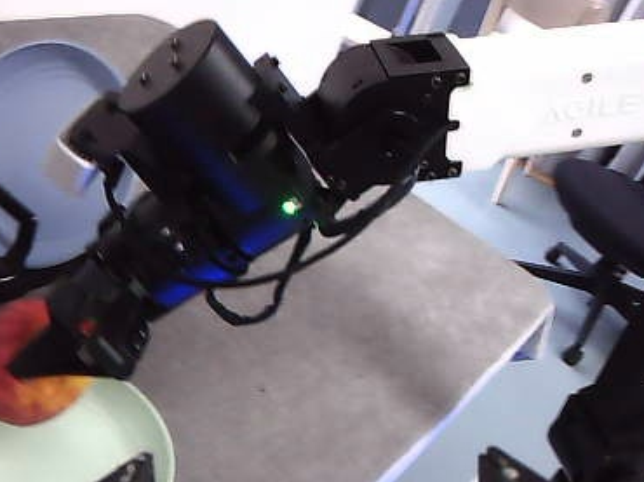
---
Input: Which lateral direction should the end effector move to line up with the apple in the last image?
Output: left
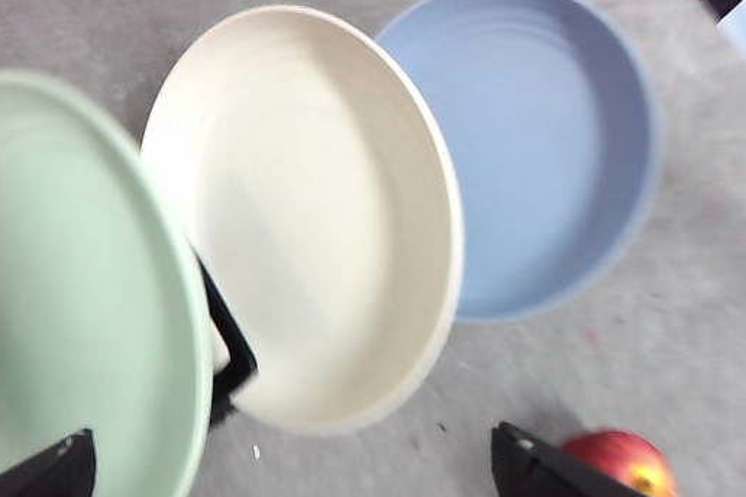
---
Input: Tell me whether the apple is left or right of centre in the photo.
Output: right
